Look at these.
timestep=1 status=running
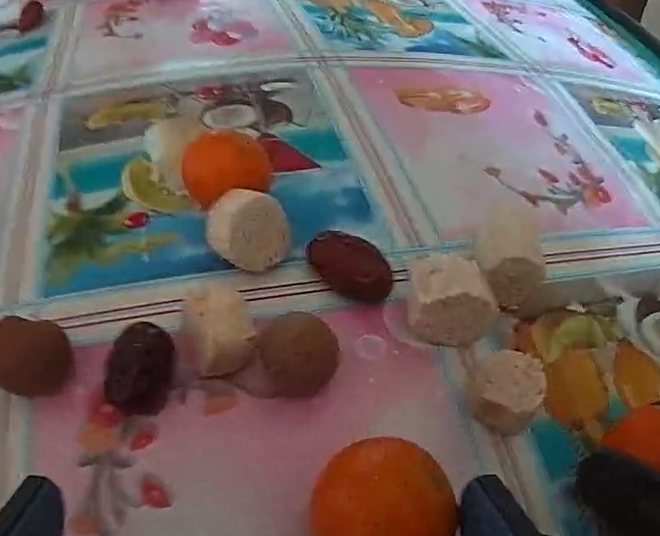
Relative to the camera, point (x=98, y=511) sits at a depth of one hundred sixteen millimetres.
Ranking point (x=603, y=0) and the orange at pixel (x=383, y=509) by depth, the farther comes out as point (x=603, y=0).
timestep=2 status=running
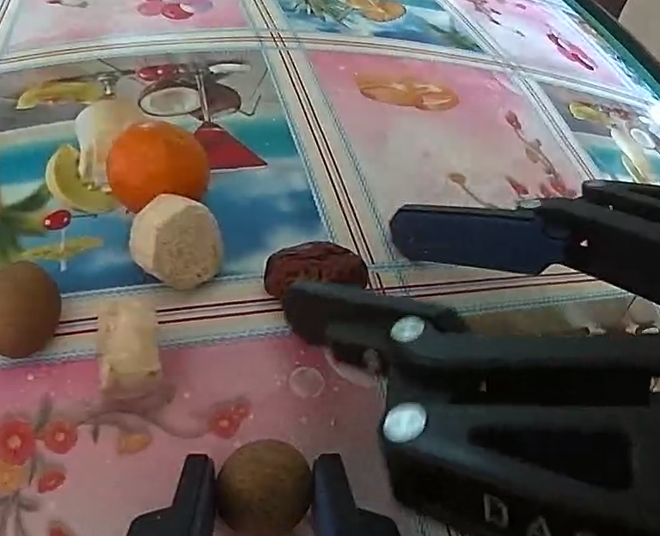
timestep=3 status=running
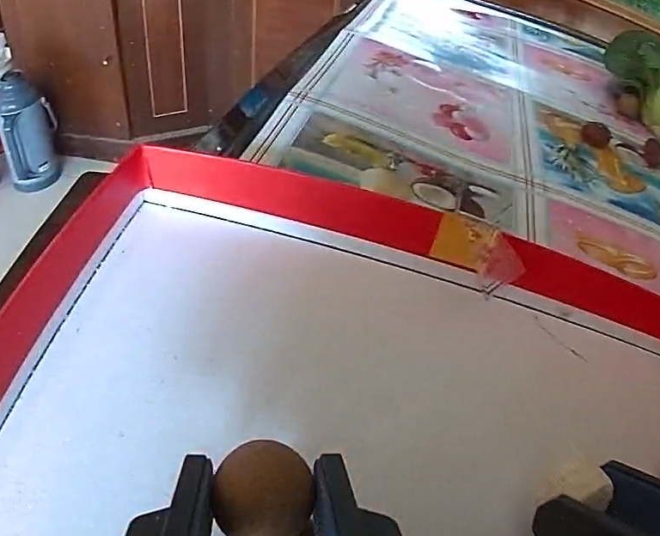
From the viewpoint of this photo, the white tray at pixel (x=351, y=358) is one hundred seventy-eight millimetres away.
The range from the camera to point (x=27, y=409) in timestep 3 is one hundred forty millimetres.
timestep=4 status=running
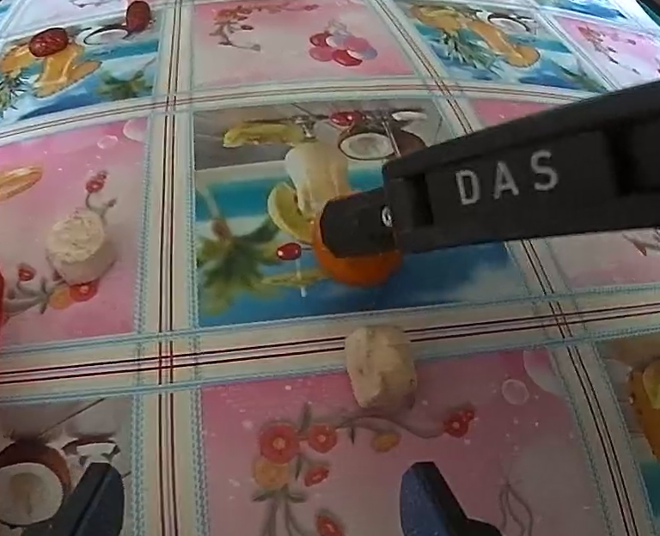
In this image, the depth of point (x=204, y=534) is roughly one hundred thirty-one millimetres.
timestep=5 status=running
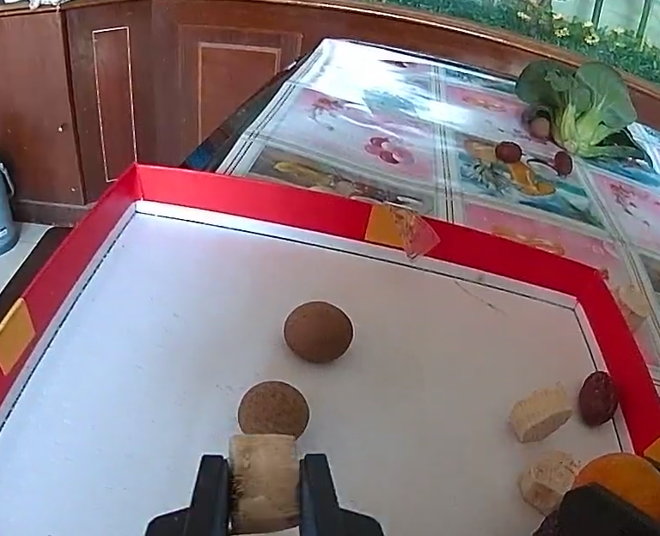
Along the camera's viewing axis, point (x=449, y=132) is four hundred seventy-seven millimetres out.
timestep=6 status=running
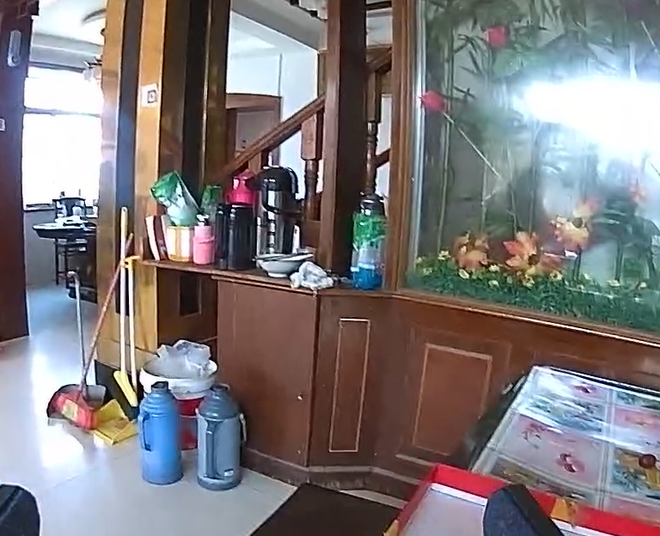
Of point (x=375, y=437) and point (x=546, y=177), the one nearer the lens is point (x=546, y=177).
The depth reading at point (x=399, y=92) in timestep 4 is two hundred seventy-two millimetres.
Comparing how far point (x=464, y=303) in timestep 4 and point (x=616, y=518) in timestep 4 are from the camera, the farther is point (x=464, y=303) in timestep 4.
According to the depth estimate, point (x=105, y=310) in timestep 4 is one hundred seventy-six millimetres from the camera.
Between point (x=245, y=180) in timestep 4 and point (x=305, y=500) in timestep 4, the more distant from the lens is point (x=245, y=180) in timestep 4.
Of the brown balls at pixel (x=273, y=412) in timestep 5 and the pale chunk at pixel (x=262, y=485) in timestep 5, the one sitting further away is the brown balls.
